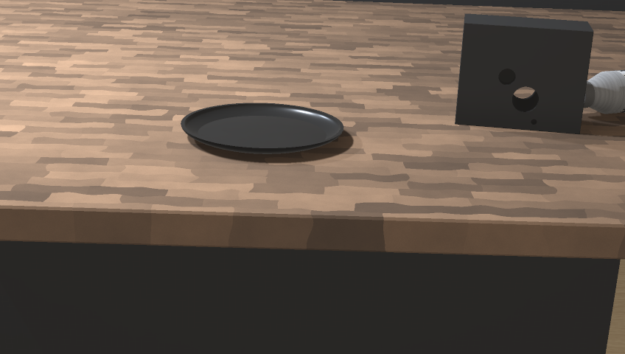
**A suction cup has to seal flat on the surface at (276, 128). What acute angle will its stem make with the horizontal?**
90°

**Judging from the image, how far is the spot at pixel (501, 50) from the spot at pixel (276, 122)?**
24.2 centimetres

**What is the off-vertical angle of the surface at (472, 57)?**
0°

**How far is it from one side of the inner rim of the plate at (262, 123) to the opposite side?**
15.3 centimetres

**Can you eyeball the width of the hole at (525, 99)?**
2.7 centimetres

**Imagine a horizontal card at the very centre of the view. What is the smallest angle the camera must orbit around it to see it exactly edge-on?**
19°

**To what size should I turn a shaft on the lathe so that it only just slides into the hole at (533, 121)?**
0.6 centimetres

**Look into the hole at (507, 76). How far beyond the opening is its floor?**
1.2 centimetres

